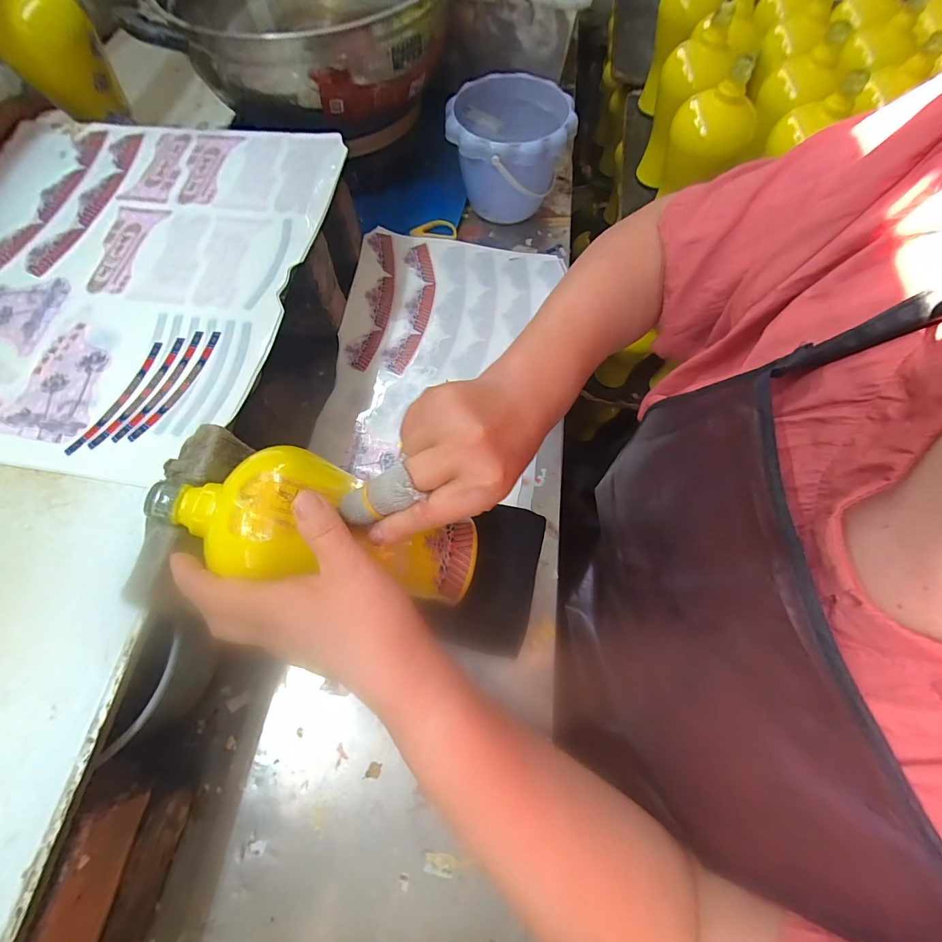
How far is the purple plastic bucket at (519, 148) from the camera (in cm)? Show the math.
Opposite edges: (511, 73), (511, 224)
Real size ~ 20.3 cm
Apparent size = 224 - 73 = 151 px
Focal length ~ 400 px
Depth = focal length * real size / apparent size = 400 * 20.3 / 151 = 53.8 cm
